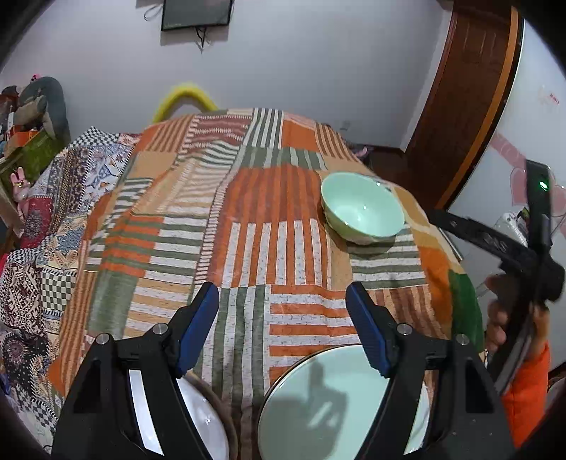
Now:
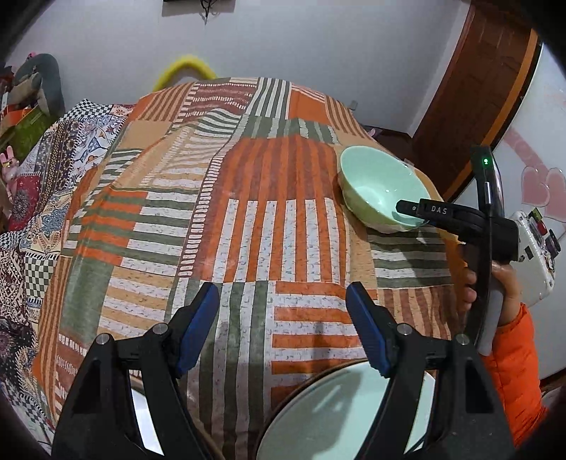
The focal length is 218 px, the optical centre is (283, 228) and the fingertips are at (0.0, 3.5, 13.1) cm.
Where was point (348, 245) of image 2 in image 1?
[330, 255]
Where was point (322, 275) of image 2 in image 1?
[307, 279]
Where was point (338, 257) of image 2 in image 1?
[320, 265]
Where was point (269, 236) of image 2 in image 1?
[266, 251]
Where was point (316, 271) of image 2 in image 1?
[302, 276]
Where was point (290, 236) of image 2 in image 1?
[282, 250]
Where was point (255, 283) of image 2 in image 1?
[255, 286]
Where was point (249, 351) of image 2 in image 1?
[251, 338]
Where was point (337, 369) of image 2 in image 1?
[320, 352]
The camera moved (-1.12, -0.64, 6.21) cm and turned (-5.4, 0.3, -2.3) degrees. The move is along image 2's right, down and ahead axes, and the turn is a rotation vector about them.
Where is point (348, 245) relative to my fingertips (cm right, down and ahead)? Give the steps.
Same point in image 1: (330, 255)
Lens distortion: too large to triangulate
Estimated depth ~ 23.4 cm
Right of the camera ~ 7.2 cm
Down from the camera ~ 1.8 cm
Offset = (right, down, depth) - fingertips = (7.2, 1.8, 23.4) - (0.0, 3.5, 13.1) = (7.2, -1.7, 10.3) cm
If I closed now, would that point be between the fingertips? no
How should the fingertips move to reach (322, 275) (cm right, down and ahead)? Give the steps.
Same point in image 1: (307, 279)
Lens distortion: small
With the camera's turn undone = (307, 279) rotated by (5.4, -0.3, 2.3) degrees = (304, 259)
Shift in x = 304 - 322 = -18 px
Pixels from centre = 304 - 283 = 21 px
Depth = (focal length * move right - pixels from centre * move ahead) / shift = (218 * (-1.12) - 21 * 6.21) / (-18) = (-244.16 - 130.41) / (-18) = -374.57 / (-18) = 20.8 cm
Right of the camera = (x - centre x) * depth / focal length = (322 - 283) * 20.8 / 218 = 3.7 cm
Down from the camera = (y - centre y) * depth / focal length = (275 - 228) * 20.8 / 218 = 4.5 cm
Offset = (right, down, depth) - fingertips = (3.7, 4.5, 20.8) - (0.0, 3.5, 13.1) = (3.7, 1.0, 7.7) cm
If I closed now, would that point be between the fingertips? no
